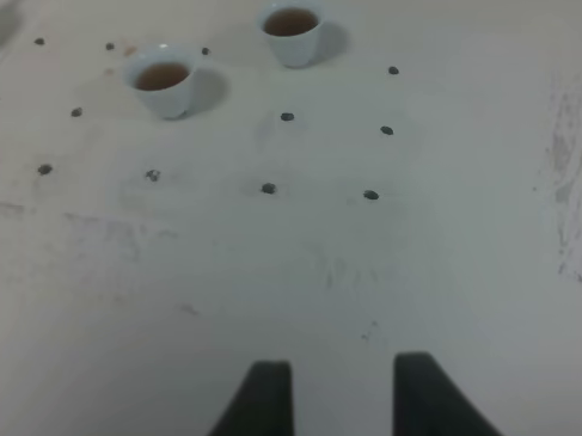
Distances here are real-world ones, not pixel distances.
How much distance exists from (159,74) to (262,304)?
0.214 metres

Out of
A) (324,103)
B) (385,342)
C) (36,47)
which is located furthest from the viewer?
(36,47)

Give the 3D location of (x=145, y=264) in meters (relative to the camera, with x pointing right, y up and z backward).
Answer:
(-0.095, -0.030, -0.478)

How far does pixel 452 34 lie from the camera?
600 millimetres

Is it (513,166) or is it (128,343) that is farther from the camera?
(513,166)

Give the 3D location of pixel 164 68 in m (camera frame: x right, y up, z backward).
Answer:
(-0.097, 0.114, -0.559)

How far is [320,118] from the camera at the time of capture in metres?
0.550

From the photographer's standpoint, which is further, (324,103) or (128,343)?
(324,103)

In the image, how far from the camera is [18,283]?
1.573ft

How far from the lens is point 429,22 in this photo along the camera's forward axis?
2.015 ft

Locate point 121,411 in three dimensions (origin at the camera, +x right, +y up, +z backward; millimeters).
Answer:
(-94, -107, -410)

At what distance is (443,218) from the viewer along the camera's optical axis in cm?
47.5

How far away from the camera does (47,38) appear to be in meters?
0.655

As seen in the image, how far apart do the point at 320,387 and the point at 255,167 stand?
180 millimetres

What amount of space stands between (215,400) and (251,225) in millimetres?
126

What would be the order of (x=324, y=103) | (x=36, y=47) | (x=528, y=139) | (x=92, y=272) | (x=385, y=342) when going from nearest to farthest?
(x=385, y=342)
(x=92, y=272)
(x=528, y=139)
(x=324, y=103)
(x=36, y=47)

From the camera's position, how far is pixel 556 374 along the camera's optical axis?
397 millimetres

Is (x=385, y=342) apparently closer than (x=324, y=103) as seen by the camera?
Yes

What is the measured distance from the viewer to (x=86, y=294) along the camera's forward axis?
0.468 m

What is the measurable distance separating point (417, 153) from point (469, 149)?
0.118ft

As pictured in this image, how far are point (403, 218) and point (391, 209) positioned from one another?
0.011m

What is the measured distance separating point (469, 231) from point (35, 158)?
32.4 centimetres

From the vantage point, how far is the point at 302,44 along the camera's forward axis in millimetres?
569
